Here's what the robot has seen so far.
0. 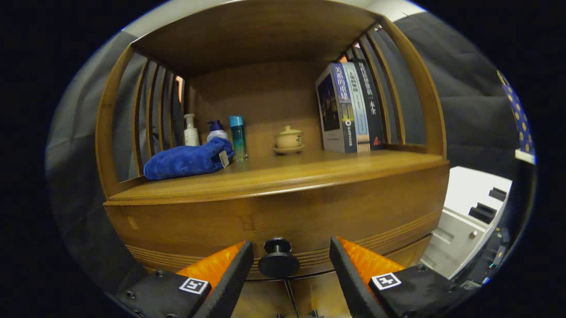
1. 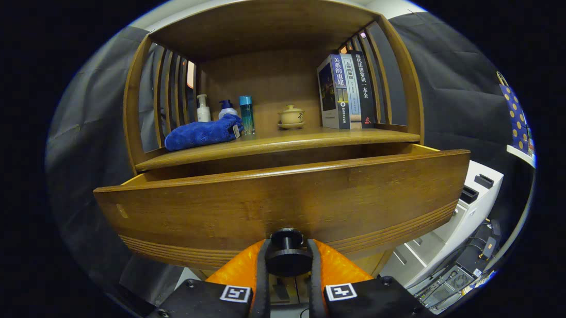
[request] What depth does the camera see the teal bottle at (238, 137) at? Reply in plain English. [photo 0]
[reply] The photo places the teal bottle at (238, 137) at a depth of 47.8 cm.
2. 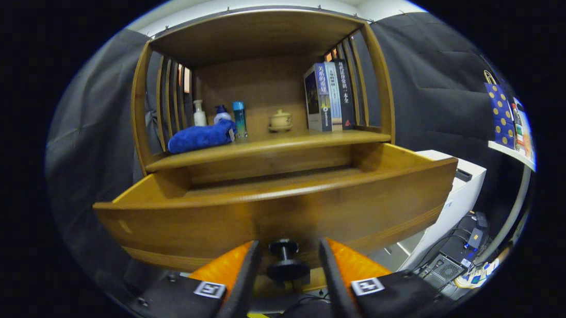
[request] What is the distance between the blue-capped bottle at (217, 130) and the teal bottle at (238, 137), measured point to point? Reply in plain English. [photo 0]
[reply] The teal bottle at (238, 137) lies at a distance from the blue-capped bottle at (217, 130) of about 7.1 cm.
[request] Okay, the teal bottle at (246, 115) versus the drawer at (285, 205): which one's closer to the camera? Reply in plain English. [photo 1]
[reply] From the camera's viewpoint, the closer of the teal bottle at (246, 115) and the drawer at (285, 205) is the drawer.
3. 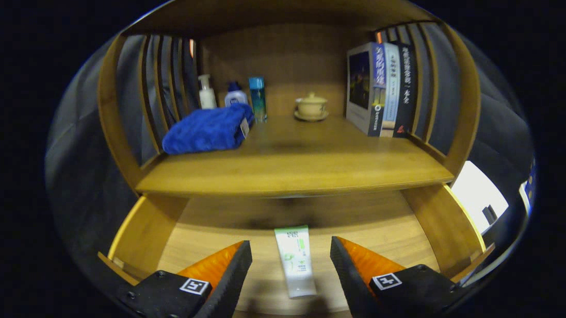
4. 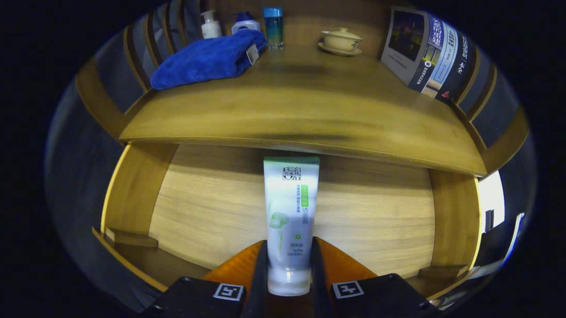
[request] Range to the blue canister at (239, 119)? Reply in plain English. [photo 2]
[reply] From where the picture was taken, the blue canister at (239, 119) is about 58.9 cm away.
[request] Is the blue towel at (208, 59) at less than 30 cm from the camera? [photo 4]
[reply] yes
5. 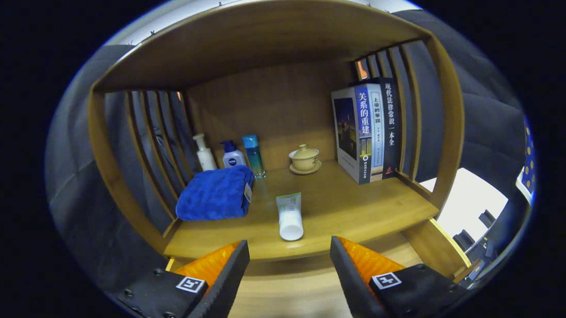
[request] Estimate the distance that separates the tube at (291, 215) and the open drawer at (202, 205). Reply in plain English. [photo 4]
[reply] The distance from the tube at (291, 215) to the open drawer at (202, 205) is 19.1 cm.
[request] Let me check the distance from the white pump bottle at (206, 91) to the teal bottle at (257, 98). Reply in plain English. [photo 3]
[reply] The distance of the white pump bottle at (206, 91) from the teal bottle at (257, 98) is about 15.8 cm.
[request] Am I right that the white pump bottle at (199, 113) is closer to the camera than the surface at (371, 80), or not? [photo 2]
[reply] yes
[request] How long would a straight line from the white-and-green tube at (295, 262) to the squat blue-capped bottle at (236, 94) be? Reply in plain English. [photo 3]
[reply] The white-and-green tube at (295, 262) and the squat blue-capped bottle at (236, 94) sit about 46.4 cm from each other.
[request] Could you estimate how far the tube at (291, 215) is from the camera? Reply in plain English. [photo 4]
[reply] In camera coordinates, the tube at (291, 215) has a depth of 11.4 cm.
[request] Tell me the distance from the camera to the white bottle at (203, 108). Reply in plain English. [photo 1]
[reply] Looking through the camera, the white bottle at (203, 108) is about 52.2 cm away.
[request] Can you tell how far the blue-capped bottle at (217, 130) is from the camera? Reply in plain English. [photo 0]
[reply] The distance from the camera to the blue-capped bottle at (217, 130) comes out to 47.3 cm.
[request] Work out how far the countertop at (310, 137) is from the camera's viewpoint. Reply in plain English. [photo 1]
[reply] The photo places the countertop at (310, 137) at a depth of 27.4 cm.
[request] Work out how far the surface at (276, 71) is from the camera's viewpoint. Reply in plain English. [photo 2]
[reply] The camera is separated from the surface at (276, 71) by 60.6 cm.
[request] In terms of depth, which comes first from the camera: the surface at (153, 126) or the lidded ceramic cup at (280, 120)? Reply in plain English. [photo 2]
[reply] From the camera's viewpoint, the closer of the surface at (153, 126) and the lidded ceramic cup at (280, 120) is the lidded ceramic cup at (280, 120).
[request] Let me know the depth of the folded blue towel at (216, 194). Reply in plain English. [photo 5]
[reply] The range from the camera to the folded blue towel at (216, 194) is 34.5 cm.
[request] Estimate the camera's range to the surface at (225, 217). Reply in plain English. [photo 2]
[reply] Seen from the camera, the surface at (225, 217) lies at a depth of 13.2 cm.
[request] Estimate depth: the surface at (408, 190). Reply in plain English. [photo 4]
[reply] By my estimate, the surface at (408, 190) is 23.6 cm from the camera.
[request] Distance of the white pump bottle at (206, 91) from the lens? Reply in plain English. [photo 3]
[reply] The range from the camera to the white pump bottle at (206, 91) is 42.5 cm.
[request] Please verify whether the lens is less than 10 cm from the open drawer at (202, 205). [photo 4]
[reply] no
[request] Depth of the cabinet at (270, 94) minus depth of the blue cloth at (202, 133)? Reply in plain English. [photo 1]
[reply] Along the viewing axis, the cabinet at (270, 94) lies beyond the blue cloth at (202, 133) by 22.7 cm.
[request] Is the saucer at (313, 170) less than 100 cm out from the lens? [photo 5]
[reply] yes
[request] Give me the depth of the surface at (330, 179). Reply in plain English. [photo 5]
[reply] Looking through the camera, the surface at (330, 179) is about 42.7 cm away.
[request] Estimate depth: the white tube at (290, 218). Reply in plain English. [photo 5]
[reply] The depth at the white tube at (290, 218) is 25.6 cm.
